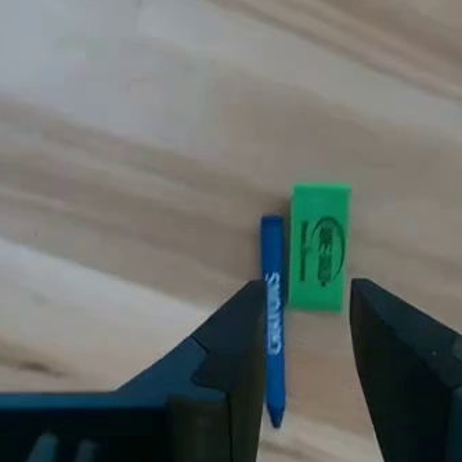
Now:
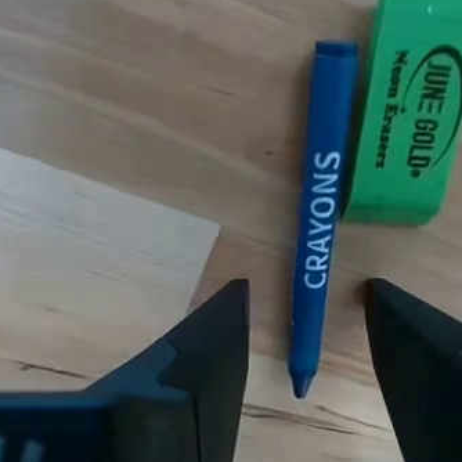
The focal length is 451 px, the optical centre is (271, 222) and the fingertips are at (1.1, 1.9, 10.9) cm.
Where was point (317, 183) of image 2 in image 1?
[269, 289]
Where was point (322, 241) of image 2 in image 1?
[276, 323]
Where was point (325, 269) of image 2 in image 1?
[280, 339]
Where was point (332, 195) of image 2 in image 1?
[278, 296]
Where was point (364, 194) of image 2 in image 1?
[296, 296]
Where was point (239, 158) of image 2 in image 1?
[226, 276]
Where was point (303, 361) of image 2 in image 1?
[275, 402]
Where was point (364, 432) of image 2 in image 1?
[326, 459]
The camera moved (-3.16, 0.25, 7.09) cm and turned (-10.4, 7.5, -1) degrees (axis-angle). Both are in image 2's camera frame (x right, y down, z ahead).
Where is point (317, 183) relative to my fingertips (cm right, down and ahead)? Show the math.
Same point in image 1: (269, 289)
Lens distortion: small
Corrected for the turn = (269, 289) rotated by (10.4, -7.5, 1) degrees = (209, 206)
Disparity in x = 209 - 317 = -108 px
Pixels from centre = 209 - 271 = -62 px
Depth = (focal length × move right - pixels from centre × move ahead) / disparity = (451 × (-3.16) - (-62) × 7.09) / (-108) = (-1425.16 - (-439.58)) / (-108) = -985.58 / (-108) = 9.1 cm
Right of the camera = (x - centre x) × depth / focal length = (317 - 271) × 9.1 / 451 = 0.9 cm
Down from the camera = (y - centre y) × depth / focal length = (183 - 222) × 9.1 / 451 = -0.8 cm
From the fingertips = (right, down, depth) - fingertips = (0.9, -0.8, 9.1) - (1.1, 1.9, 10.9) = (-0.2, -2.7, -1.8) cm
If I closed now, would that point be between the fingertips? no
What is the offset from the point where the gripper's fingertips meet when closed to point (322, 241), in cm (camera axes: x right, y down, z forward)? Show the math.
Same point in image 1: (276, 323)
Lens distortion: small
Corrected for the turn = (276, 323) rotated by (10.4, -7.5, 1) degrees = (216, 239)
Disparity in x = 216 - 322 = -106 px
Pixels from centre = 216 - 271 = -55 px
Depth = (focal length × move right - pixels from centre × move ahead) / disparity = (451 × (-3.16) - (-55) × 7.09) / (-106) = (-1425.16 - (-389.95)) / (-106) = -1035.21 / (-106) = 9.8 cm
Right of the camera = (x - centre x) × depth / focal length = (322 - 271) × 9.8 / 451 = 1.1 cm
Down from the camera = (y - centre y) × depth / focal length = (241 - 222) × 9.8 / 451 = 0.4 cm
From the fingertips = (right, down, depth) - fingertips = (1.1, 0.4, 9.8) - (1.1, 1.9, 10.9) = (0.0, -1.5, -1.1) cm
If I closed now, would that point be between the fingertips? maybe
